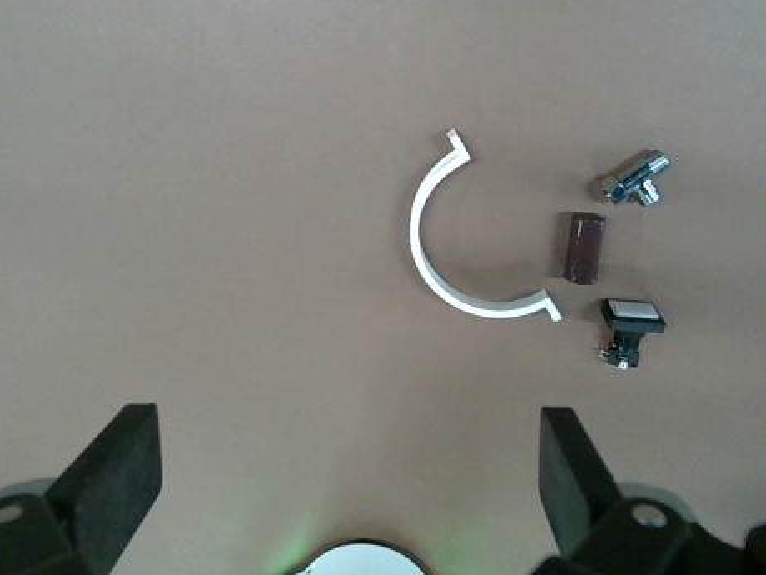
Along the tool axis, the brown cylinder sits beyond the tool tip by 16in.
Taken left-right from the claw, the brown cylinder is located 7in to the right.
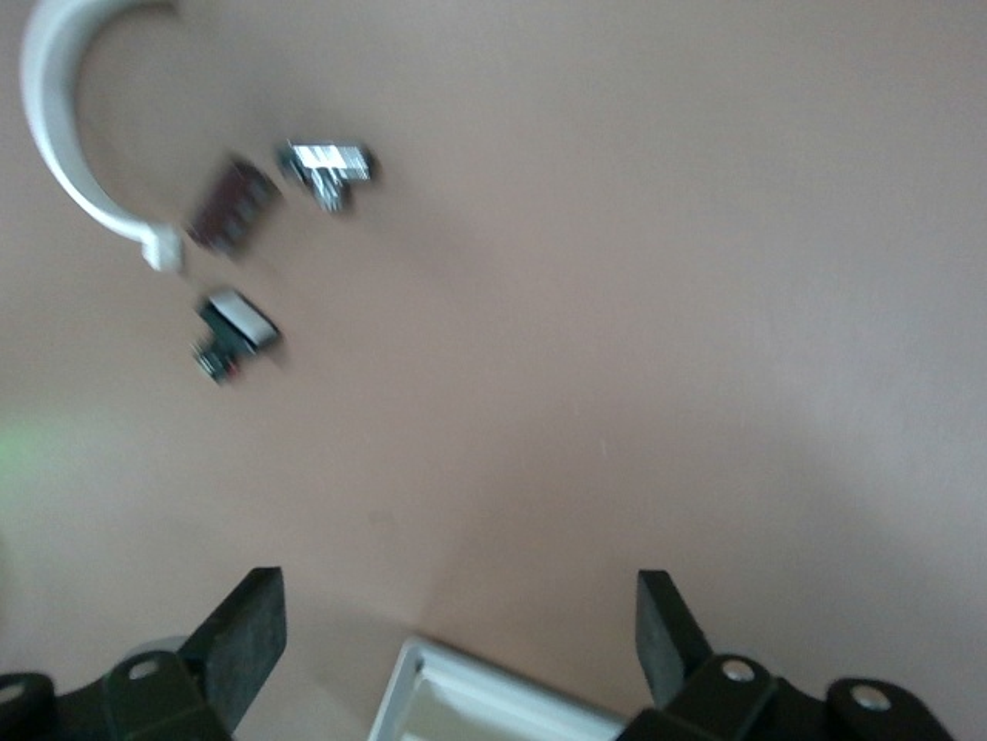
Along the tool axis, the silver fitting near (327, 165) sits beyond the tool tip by 9in.
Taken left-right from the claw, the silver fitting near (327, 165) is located 4in to the left.
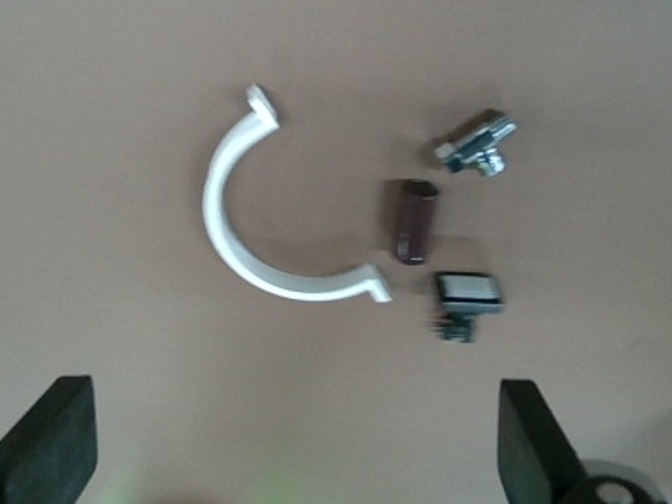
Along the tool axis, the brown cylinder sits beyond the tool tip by 14in.
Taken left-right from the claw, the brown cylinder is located 3in to the right.
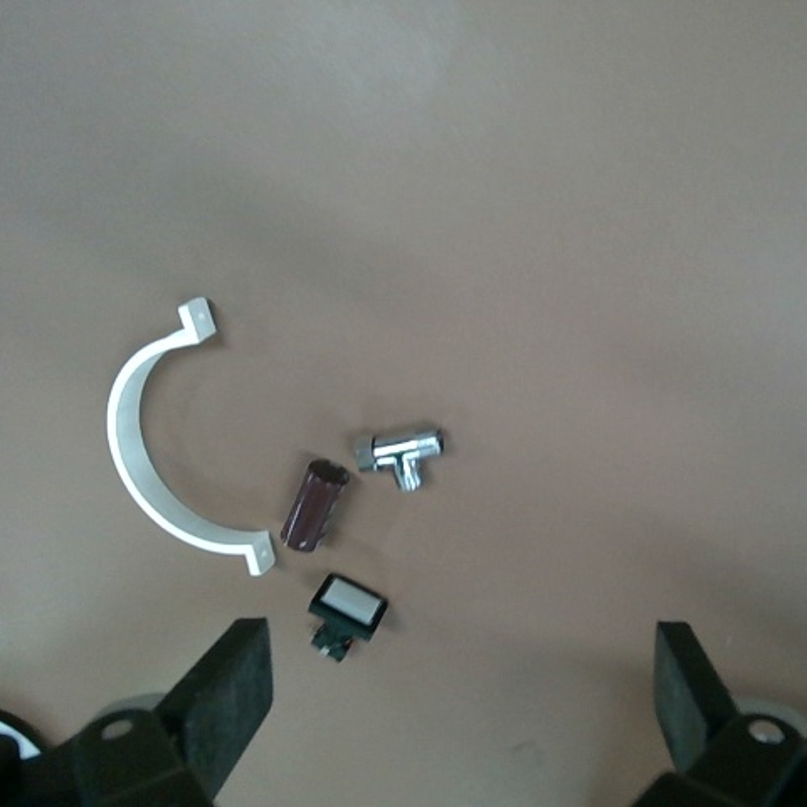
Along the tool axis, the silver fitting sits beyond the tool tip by 11in.
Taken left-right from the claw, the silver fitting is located 2in to the left.
